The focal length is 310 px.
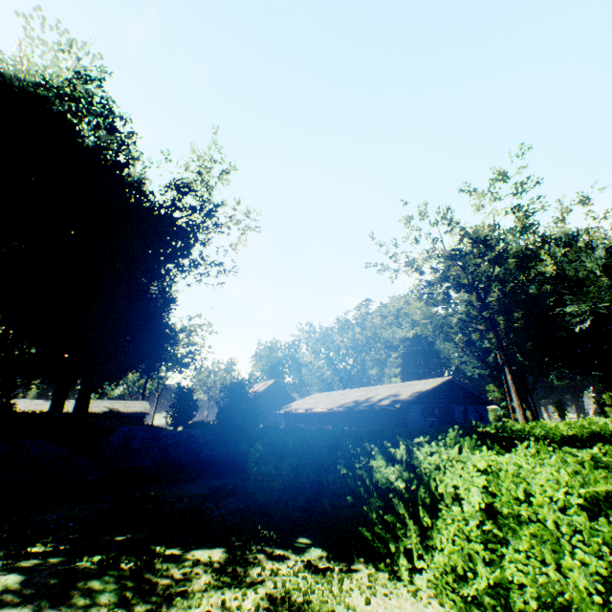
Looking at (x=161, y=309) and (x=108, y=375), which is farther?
(x=108, y=375)

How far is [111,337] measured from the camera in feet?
131

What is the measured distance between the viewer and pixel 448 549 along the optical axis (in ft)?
16.3

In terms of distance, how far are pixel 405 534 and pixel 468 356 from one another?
6711 centimetres

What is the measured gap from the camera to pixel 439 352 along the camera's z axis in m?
72.1

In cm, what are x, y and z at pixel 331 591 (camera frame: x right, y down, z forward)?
(44, 499, 535)

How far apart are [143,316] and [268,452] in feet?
116

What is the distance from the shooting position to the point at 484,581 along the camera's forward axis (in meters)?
4.46

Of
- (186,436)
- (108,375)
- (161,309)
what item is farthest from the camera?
(108,375)

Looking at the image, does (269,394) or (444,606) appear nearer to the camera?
(444,606)

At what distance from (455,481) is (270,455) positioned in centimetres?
502

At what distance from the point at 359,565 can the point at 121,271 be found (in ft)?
73.1

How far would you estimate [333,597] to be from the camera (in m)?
5.22

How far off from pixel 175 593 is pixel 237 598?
42.4 inches

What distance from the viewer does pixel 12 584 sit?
4934mm

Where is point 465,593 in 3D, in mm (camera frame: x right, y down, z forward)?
(2382, 4299, 4578)

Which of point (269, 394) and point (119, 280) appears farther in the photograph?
point (269, 394)

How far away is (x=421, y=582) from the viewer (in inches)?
217

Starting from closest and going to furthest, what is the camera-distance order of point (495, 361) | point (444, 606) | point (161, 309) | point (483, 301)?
point (444, 606)
point (483, 301)
point (161, 309)
point (495, 361)

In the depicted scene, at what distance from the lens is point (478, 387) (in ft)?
248

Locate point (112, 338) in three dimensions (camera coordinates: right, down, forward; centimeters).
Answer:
(-2555, 435, 4038)

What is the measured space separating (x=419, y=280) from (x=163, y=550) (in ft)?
121

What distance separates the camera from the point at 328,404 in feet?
101
